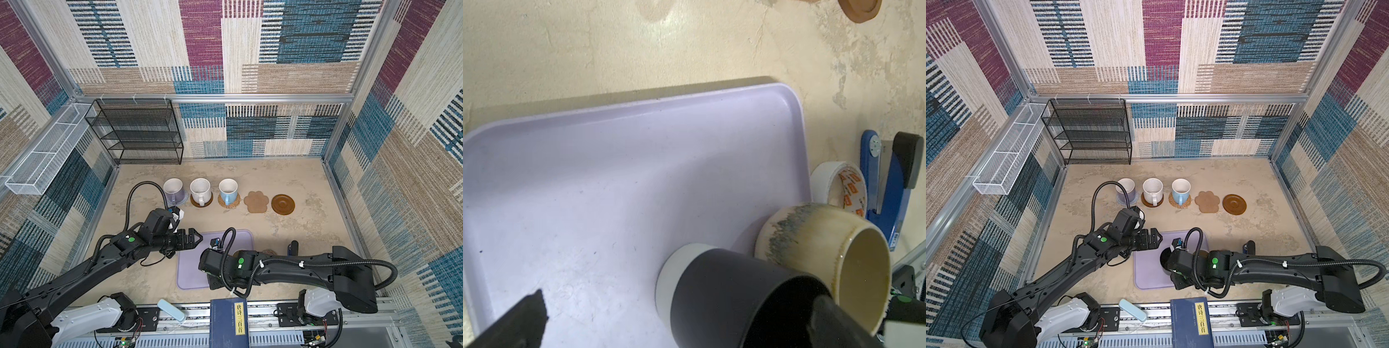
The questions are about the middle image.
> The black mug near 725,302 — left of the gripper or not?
no
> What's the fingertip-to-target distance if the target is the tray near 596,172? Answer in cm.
12.5 cm
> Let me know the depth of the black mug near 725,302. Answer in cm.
16.0 cm
